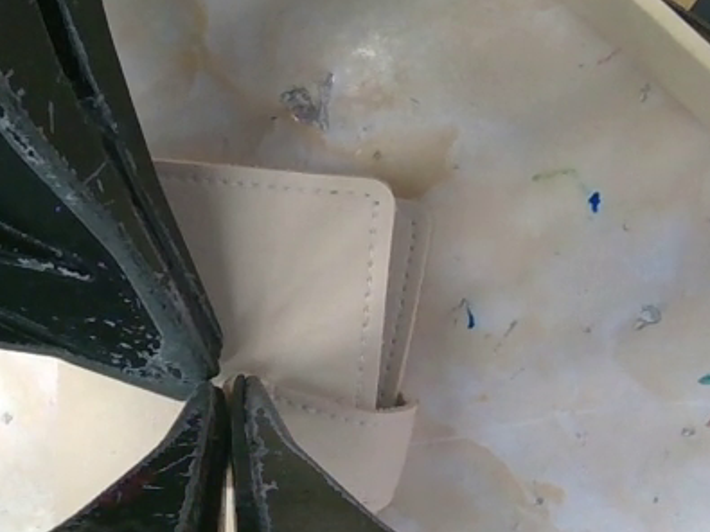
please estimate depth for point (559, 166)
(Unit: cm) 16 centimeters
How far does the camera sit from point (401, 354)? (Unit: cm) 16 centimeters
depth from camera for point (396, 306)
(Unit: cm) 15 centimeters
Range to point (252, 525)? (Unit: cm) 8 centimeters
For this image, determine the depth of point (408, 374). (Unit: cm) 18 centimeters
